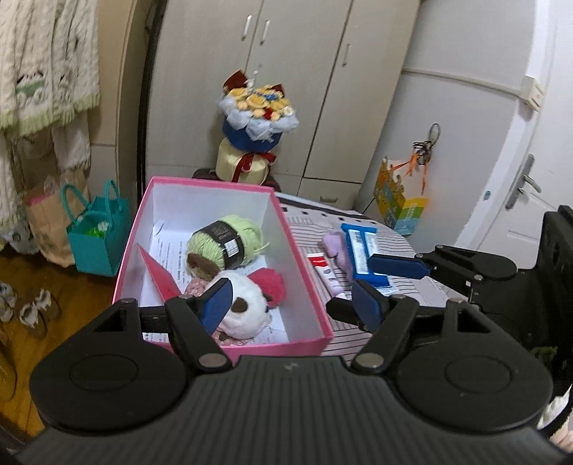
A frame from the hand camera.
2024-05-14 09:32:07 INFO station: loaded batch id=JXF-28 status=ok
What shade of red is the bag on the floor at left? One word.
Teal

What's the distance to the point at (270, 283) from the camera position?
It's roughly 35.6 cm from the lens.

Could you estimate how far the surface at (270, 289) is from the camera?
Close to 35.2 cm.

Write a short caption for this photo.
Gripper over a box of soft toys

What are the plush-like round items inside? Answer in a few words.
a pink and white box

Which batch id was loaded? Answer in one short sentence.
The batch id loaded was JXF-28.

